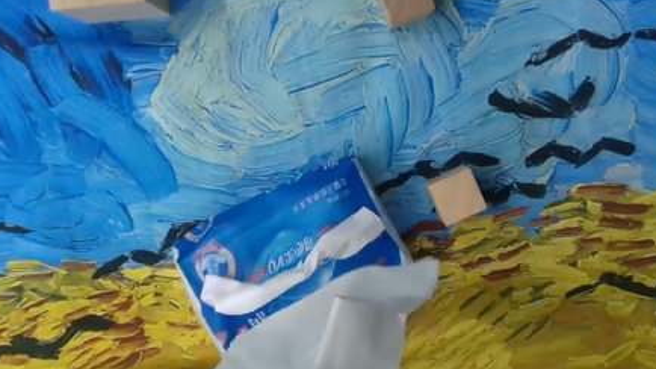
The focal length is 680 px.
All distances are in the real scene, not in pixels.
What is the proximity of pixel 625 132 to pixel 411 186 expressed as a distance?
0.489 feet

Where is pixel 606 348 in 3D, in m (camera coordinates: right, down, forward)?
(0.197, 0.116, 0.485)

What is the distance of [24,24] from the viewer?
47.3cm

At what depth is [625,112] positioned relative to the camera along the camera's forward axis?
472mm

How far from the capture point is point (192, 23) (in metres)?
0.470

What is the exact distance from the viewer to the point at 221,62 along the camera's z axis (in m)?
0.474

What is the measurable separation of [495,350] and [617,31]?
0.234 meters

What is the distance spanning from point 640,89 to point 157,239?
0.349 meters

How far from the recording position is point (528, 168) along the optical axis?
1.561 feet

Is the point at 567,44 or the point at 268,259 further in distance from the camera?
the point at 567,44

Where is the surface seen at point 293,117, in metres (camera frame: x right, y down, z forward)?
(-0.024, -0.047, 0.476)

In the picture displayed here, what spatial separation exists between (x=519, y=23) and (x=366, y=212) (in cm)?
17.0

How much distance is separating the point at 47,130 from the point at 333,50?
8.18 inches

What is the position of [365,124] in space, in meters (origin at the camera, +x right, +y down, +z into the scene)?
(0.026, -0.041, 0.476)

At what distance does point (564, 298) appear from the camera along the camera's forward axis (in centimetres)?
48.4

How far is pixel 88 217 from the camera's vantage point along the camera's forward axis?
485 mm

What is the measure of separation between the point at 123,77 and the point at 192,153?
0.070 m

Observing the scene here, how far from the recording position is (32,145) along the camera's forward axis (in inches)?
18.92

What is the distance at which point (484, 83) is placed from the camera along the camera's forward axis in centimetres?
47.1

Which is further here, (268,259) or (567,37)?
(567,37)

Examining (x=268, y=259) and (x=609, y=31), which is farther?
(x=609, y=31)
